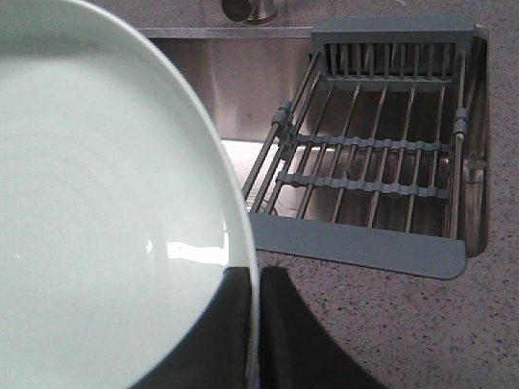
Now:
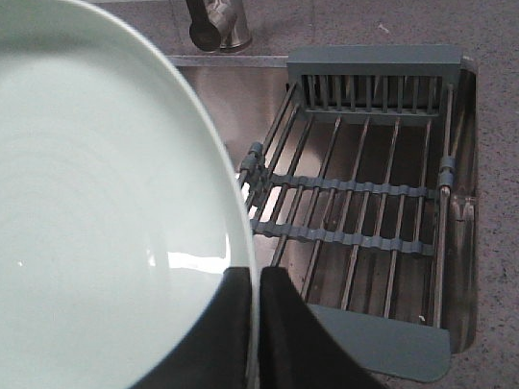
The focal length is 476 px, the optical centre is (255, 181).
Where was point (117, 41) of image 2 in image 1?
moved
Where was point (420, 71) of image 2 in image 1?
[436, 38]
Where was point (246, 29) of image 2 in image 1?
[272, 3]
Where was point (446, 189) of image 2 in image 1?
[460, 135]
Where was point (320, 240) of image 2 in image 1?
[343, 188]
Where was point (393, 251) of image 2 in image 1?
[411, 195]
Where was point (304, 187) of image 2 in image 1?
[327, 145]
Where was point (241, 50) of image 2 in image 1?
[267, 22]
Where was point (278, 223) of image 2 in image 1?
[304, 174]
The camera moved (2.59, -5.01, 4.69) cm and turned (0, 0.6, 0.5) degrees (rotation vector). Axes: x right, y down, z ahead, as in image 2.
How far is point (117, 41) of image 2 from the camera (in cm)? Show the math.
Same point in image 1: it moved, so can't triangulate
Depth by eye ≈ 14.6 cm
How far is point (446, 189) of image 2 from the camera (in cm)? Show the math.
Same point in image 1: (460, 135)
Lens distortion: small
Without the rotation = (460, 135) rotated by (0, -0.6, -0.5) degrees = (454, 133)
Disparity in y = 133 − 189 = -56 px
Pixels from centre = 133 − 181 = -48 px
Depth = (focal length × move down − pixels from centre × move ahead) / disparity = (476 × (-5.01) − (-48) × 4.69) / (-56) = (-2384.76 − (-225.12)) / (-56) = -2159.64 / (-56) = 38.6 cm
